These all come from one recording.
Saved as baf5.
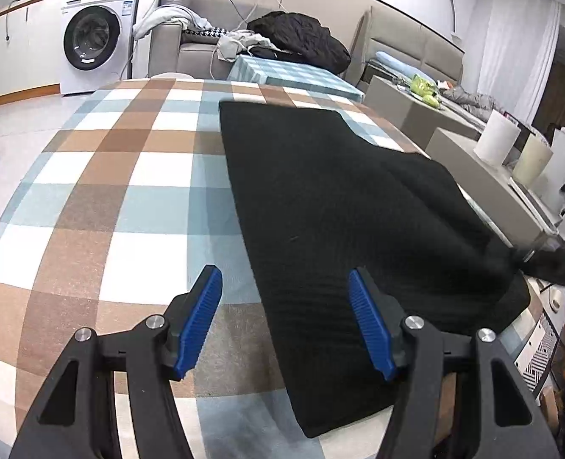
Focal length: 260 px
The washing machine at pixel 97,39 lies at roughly 4.7 ft from the camera.
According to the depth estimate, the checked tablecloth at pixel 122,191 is 0.8 ft from the camera.
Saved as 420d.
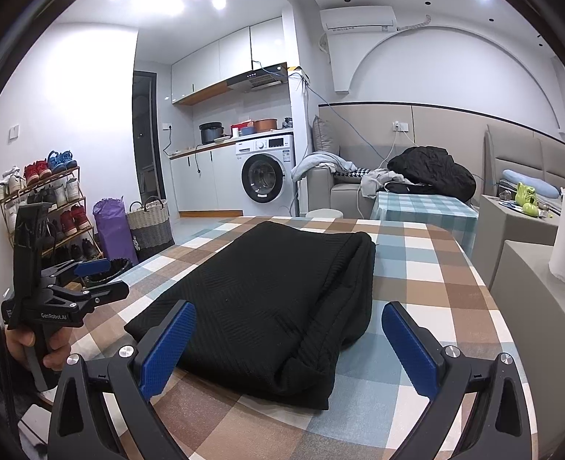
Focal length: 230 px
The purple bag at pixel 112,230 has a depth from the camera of 4.5 ft.
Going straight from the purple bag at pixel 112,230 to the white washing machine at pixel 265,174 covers 5.4 ft.
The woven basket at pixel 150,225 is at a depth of 5.0 ft.
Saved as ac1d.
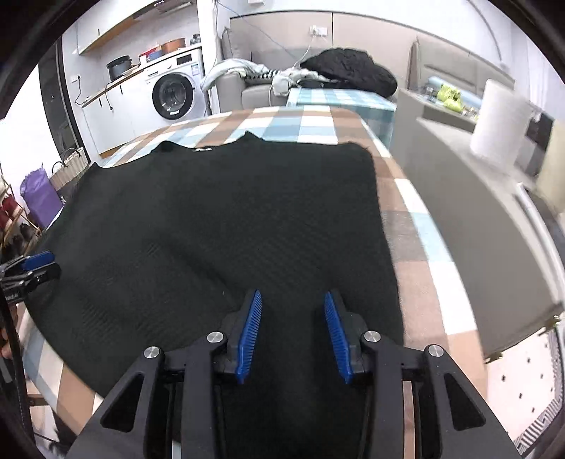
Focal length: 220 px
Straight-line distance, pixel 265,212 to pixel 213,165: 0.4 ft.
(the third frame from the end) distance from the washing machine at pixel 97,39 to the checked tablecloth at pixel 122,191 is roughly 8.2 ft
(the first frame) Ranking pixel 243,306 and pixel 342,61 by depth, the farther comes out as pixel 342,61.
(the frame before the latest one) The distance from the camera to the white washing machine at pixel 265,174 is 7.9 ft.
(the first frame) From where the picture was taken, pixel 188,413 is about 0.4 ft away.
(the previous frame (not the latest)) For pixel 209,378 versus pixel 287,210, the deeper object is pixel 287,210.
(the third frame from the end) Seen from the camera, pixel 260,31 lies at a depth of 6.5 ft.
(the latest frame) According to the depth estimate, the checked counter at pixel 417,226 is 0.6 ft from the camera.
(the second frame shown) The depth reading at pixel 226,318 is 0.7 ft.
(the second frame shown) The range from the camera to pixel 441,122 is 6.6 ft.
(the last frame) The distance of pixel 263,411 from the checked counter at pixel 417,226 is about 0.7 ft.
